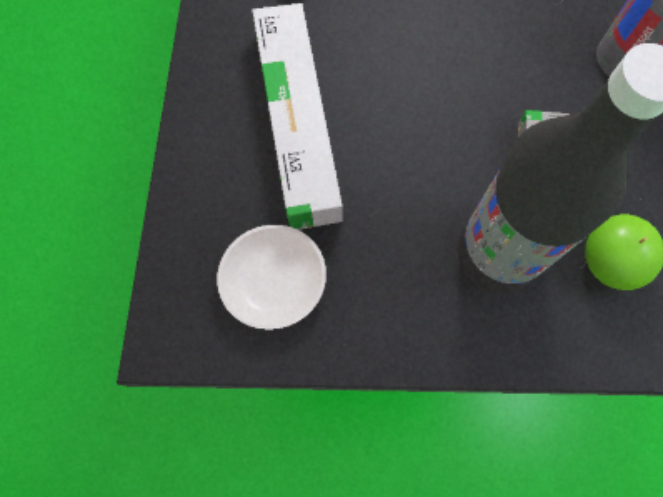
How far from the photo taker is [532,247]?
15.79 inches

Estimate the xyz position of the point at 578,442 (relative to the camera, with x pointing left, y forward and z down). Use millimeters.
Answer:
(-497, 1207, 391)

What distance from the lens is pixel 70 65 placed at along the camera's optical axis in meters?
1.466

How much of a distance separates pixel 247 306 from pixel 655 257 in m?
0.343

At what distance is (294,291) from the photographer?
1.758 ft

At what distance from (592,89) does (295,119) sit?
30.4cm

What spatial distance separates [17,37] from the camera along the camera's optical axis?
148.9cm

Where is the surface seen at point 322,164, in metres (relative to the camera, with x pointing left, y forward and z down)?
(0.007, 0.527, -0.072)

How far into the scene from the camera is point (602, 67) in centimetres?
58.7

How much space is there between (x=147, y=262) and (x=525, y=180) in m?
0.339

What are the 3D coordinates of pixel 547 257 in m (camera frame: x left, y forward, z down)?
(-0.151, 0.417, 0.007)

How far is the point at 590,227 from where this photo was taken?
13.98 inches

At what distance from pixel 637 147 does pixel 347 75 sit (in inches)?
11.66

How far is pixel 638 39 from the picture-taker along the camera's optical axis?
523mm

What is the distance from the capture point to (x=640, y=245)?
0.480 metres

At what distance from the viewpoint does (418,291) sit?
0.537m
